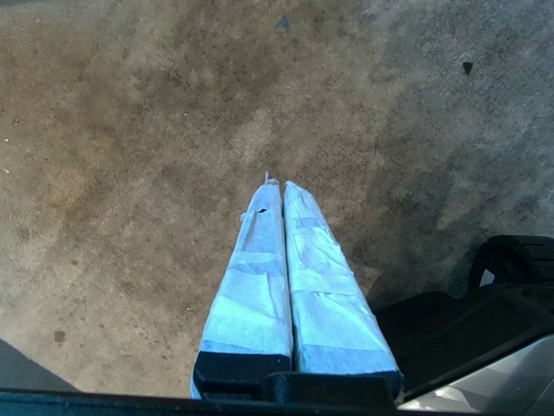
Input: Depth estimate for pixel (352, 168), please. Answer in inches.
Output: 20.3
Input: What's the range from the camera to pixel (462, 282)? Answer in inches.
Output: 22.6
Input: camera to pixel (94, 84) distance pls
Answer in inches.
Output: 18.4
Input: Estimate the distance between the camera and pixel (83, 297). Answer in inches.
Output: 21.7
Input: Let me know the depth of pixel (120, 204). Answer in inches.
Output: 20.2
Input: How far is pixel (423, 183) from where the picture was taken? Answer in inches.
Output: 20.7
Input: From where this photo was taken, how far away is pixel (74, 375)? Answer in inches.
Output: 23.4
